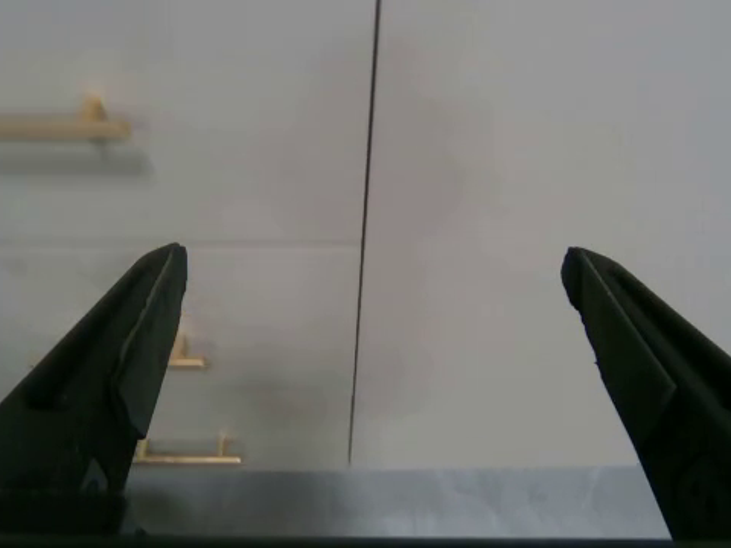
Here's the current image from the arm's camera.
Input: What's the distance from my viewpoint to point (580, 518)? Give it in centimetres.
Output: 75.7
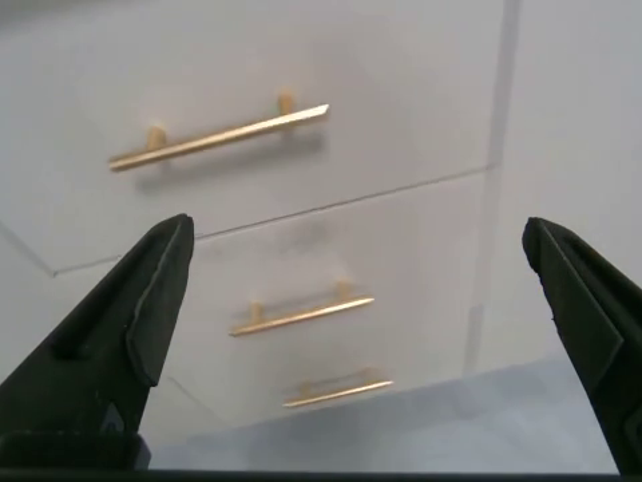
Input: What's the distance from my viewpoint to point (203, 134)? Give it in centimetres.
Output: 31.1
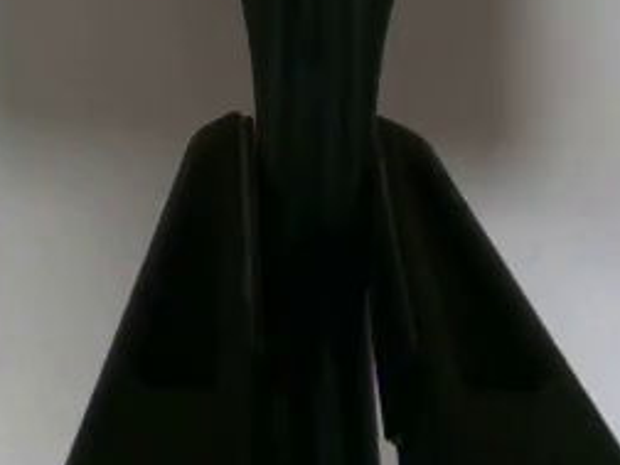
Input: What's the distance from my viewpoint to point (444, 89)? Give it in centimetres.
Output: 16.7
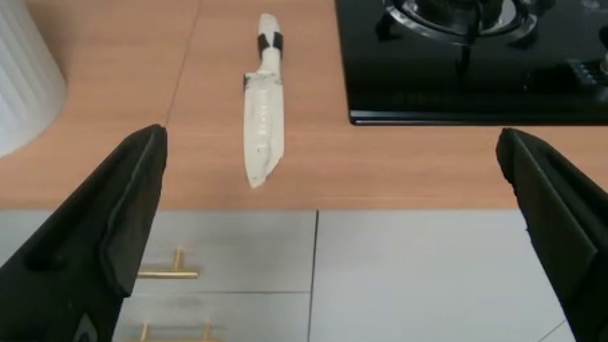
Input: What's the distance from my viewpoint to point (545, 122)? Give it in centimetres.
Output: 47.4
